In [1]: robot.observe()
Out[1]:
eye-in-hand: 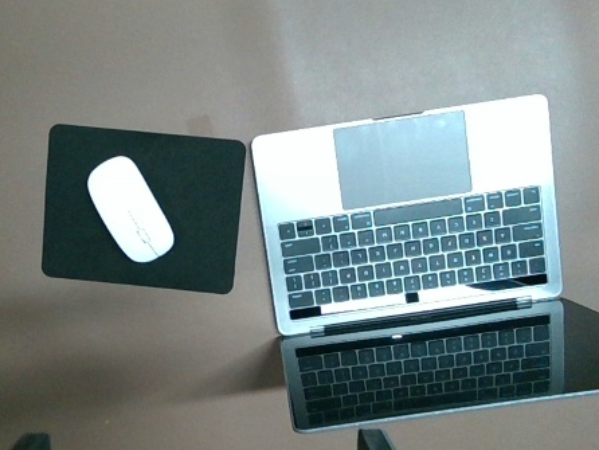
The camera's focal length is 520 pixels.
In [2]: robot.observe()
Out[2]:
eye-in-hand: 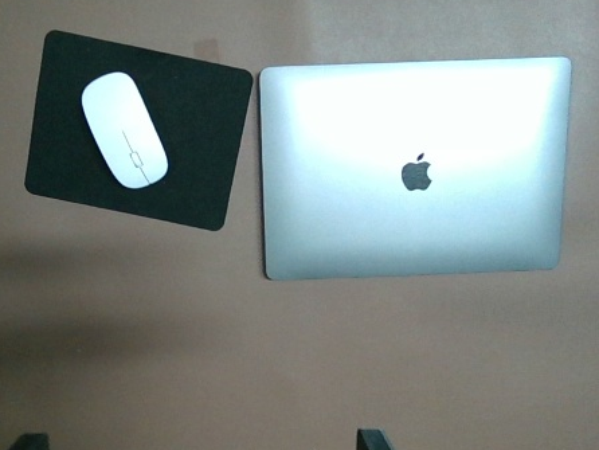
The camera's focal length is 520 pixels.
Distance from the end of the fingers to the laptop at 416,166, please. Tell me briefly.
Estimated at 42.5 cm.
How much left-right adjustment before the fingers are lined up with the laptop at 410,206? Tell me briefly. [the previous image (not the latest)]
18.6 cm to the right, more or less.
